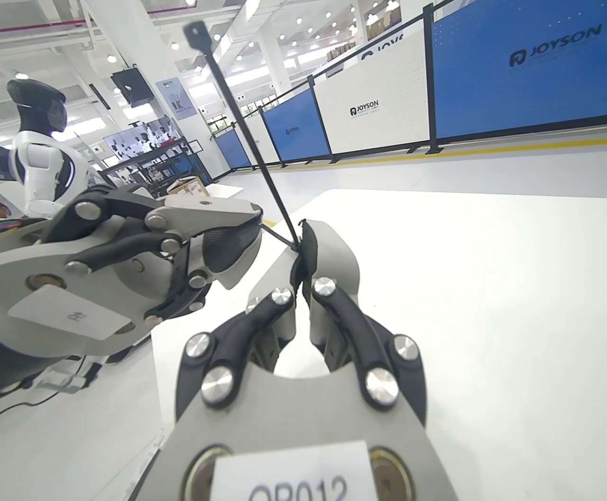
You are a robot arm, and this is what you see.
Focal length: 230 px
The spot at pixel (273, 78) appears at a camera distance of 5.25 m.
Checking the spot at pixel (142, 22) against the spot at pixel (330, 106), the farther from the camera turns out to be the spot at pixel (142, 22).
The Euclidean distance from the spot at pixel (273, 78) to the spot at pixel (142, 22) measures 2.73 m.
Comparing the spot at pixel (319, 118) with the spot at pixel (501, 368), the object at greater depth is the spot at pixel (319, 118).
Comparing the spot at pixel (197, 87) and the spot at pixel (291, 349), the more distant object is the spot at pixel (197, 87).
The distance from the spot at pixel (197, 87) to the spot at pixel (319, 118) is 3.92 m.
